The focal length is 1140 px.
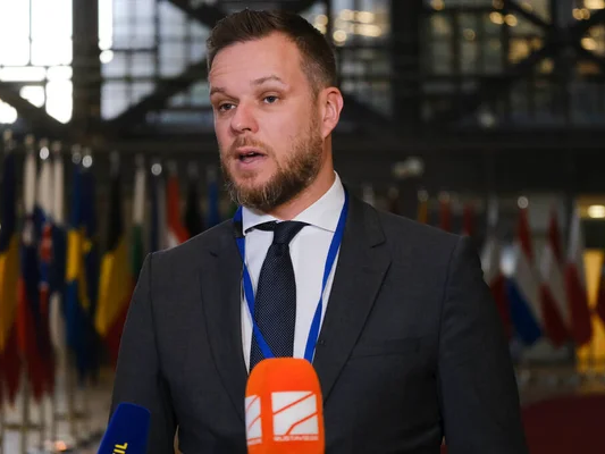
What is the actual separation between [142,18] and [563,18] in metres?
5.86

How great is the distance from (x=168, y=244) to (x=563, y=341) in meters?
5.76

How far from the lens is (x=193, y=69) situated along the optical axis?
14.7 meters

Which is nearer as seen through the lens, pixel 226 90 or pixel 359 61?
pixel 226 90

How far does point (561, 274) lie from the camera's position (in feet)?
47.4

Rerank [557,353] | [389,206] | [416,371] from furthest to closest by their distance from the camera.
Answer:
[557,353] → [389,206] → [416,371]

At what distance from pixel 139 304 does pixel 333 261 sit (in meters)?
0.32

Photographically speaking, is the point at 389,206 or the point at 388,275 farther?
the point at 389,206

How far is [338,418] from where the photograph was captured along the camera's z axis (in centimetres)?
163

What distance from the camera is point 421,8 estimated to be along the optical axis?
15.9 m

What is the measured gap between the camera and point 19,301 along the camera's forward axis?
8.62 m

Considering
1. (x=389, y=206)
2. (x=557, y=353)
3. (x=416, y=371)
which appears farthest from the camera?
(x=557, y=353)

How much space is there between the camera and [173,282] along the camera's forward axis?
1.81 meters

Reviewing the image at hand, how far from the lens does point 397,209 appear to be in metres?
14.6

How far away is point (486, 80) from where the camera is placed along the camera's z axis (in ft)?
49.5

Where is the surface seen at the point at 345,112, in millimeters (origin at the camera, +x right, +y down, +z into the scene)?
(586, -1550, 15444)

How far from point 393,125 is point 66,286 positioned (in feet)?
21.5

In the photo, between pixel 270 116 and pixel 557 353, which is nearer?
pixel 270 116

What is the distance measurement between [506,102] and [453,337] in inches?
576

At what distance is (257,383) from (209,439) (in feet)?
0.80

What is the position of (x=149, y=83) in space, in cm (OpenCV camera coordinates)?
(-208, -195, 1546)

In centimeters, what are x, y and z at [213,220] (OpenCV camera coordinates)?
(-94, -7, 1213)

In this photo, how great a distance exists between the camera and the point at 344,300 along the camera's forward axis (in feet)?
5.58
